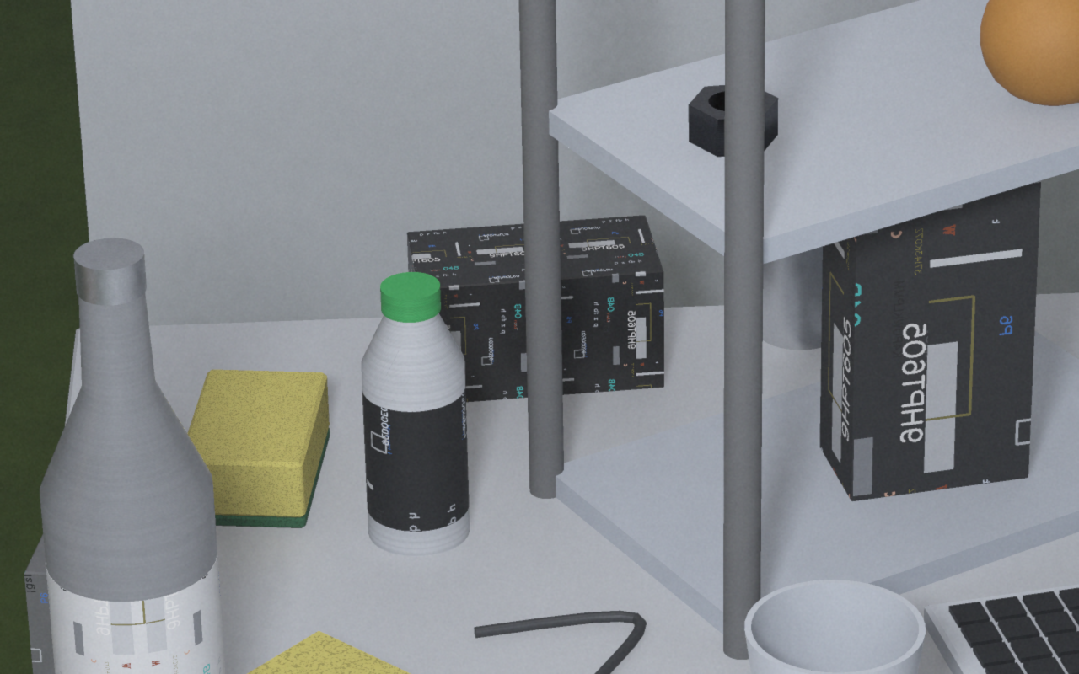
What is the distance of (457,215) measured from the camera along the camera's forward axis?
2638 millimetres

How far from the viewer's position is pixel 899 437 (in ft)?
7.092

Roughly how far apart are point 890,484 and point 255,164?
0.596 meters

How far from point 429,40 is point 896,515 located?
559 mm

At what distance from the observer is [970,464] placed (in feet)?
7.150

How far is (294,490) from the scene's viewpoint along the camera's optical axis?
217.4cm

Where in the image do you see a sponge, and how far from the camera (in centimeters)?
(262, 444), 218.5 centimeters

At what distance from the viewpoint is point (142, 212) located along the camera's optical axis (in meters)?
2.628

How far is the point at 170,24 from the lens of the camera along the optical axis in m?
2.568

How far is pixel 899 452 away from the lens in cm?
216.6

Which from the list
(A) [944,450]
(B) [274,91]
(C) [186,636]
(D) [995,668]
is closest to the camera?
(C) [186,636]

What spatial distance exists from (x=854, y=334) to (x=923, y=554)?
0.381ft

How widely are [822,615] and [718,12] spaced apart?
27.50 inches

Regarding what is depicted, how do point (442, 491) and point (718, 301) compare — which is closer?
point (442, 491)

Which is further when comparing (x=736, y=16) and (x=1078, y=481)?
(x=1078, y=481)

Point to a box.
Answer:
(931, 349)

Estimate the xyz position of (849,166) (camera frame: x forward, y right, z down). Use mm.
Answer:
(2042, 150, -82)

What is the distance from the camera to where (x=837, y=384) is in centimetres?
217.1

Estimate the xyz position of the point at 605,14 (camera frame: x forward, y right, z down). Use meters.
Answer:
(2.577, 0.040, -0.197)
